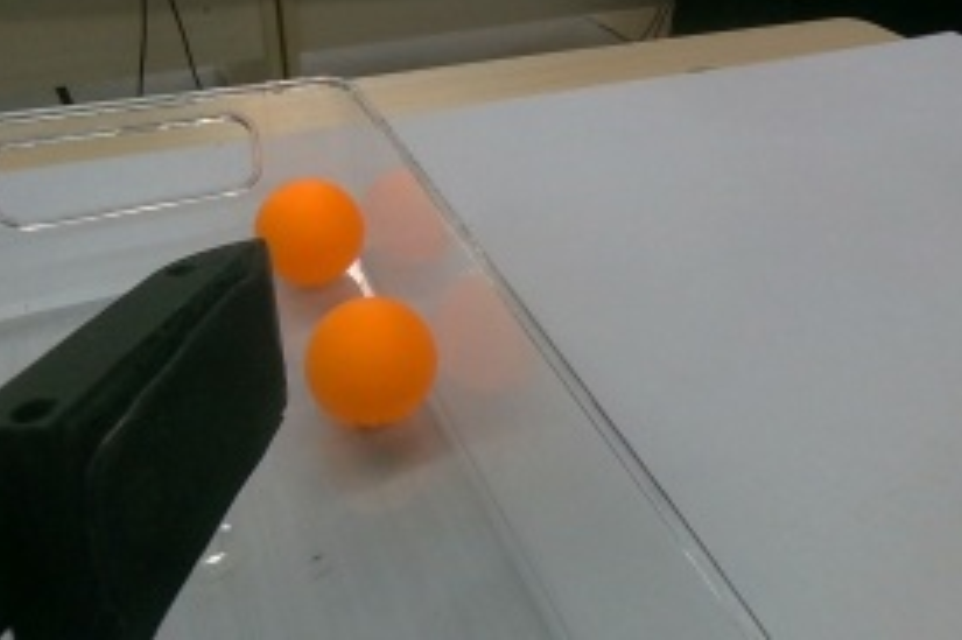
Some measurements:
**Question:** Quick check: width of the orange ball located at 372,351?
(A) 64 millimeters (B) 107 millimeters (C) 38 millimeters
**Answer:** C

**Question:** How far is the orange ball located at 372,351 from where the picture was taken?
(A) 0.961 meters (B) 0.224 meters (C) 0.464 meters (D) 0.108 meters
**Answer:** B

